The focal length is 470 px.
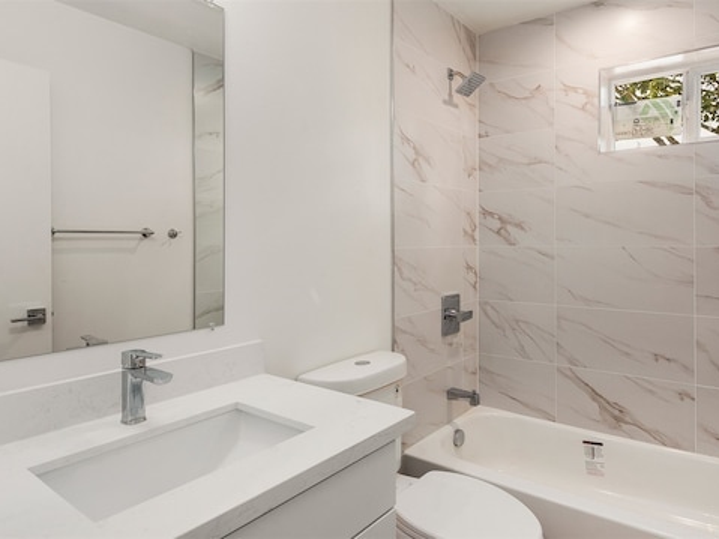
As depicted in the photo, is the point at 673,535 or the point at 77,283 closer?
the point at 77,283

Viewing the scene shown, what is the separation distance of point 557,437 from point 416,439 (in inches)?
29.0

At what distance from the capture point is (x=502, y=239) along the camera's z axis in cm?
249

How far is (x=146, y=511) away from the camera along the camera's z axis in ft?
2.32

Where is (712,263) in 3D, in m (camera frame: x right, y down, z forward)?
(1.52, -0.03, 1.90)

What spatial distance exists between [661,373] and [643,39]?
5.01 ft

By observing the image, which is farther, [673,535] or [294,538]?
[673,535]

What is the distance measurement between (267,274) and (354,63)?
2.97 ft

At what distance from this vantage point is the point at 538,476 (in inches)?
88.6

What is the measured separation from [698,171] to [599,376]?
3.37ft

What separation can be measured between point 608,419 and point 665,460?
281 mm

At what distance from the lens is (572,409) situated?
7.49 ft

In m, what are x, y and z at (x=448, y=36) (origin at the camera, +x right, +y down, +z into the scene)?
(0.45, -1.17, 2.34)

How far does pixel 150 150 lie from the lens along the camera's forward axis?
1209mm

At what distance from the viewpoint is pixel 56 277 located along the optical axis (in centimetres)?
106

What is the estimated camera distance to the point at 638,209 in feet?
6.81

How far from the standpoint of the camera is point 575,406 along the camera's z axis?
227cm

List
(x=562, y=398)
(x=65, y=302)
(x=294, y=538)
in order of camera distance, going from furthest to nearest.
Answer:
(x=562, y=398) > (x=65, y=302) > (x=294, y=538)

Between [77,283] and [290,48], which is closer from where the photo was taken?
[77,283]

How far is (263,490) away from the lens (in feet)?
2.48

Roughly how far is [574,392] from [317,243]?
5.04 ft

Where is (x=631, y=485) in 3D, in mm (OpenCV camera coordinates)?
(1234, 981, 2039)

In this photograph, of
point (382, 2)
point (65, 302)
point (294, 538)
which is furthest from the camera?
point (382, 2)
